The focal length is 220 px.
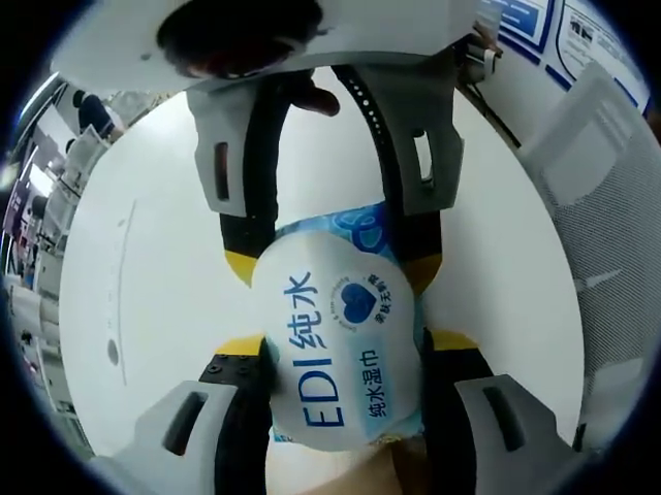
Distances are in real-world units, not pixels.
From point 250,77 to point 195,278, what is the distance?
19.1 centimetres

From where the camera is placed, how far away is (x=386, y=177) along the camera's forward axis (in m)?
0.077

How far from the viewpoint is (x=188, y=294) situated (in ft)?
0.562

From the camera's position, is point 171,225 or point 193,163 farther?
point 193,163

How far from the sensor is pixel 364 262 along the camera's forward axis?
0.094 meters

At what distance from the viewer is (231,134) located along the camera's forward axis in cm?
6.6

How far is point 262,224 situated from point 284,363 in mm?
63

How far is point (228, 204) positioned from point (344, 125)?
200 millimetres

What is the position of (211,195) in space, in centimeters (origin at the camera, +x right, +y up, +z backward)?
(-5.6, 1.9, -8.2)

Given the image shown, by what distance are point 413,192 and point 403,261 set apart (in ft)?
0.108

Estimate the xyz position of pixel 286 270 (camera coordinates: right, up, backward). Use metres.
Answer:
(-0.024, -0.014, -0.096)

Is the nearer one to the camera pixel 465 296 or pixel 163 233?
pixel 465 296

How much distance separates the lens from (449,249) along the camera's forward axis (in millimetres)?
168

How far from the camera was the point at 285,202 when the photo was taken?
199 millimetres

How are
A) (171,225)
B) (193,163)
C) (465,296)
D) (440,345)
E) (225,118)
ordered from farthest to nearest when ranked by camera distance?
(193,163) → (171,225) → (465,296) → (440,345) → (225,118)

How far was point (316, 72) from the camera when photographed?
308mm

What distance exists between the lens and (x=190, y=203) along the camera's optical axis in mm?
215
